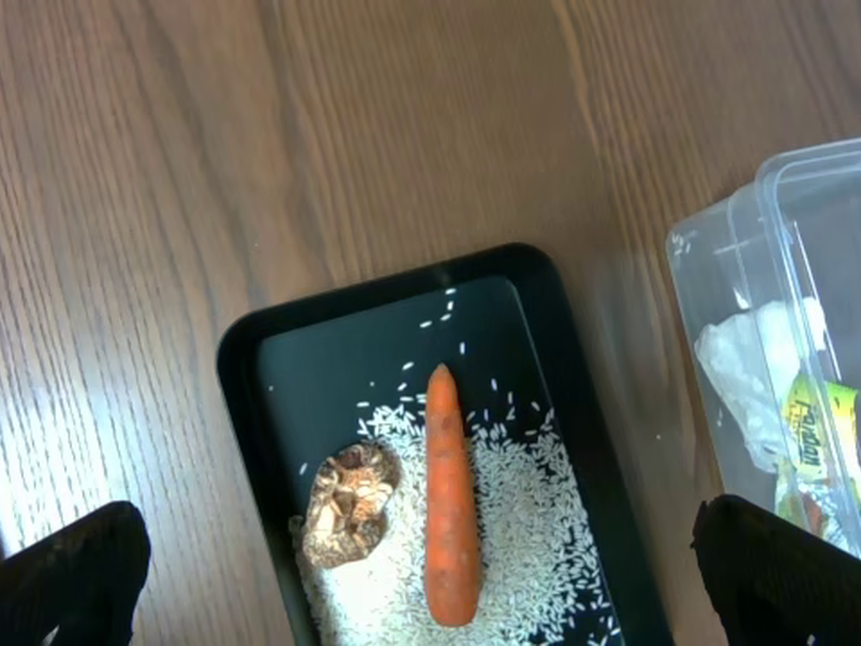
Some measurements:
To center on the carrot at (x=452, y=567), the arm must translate right.
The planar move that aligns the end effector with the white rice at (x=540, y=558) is seven centimetres right and twenty centimetres down.
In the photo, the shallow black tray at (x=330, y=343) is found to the left of the gripper.
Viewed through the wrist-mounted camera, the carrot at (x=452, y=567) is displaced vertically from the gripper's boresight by seventeen centimetres down.
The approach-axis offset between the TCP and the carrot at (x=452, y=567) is fourteen centimetres.
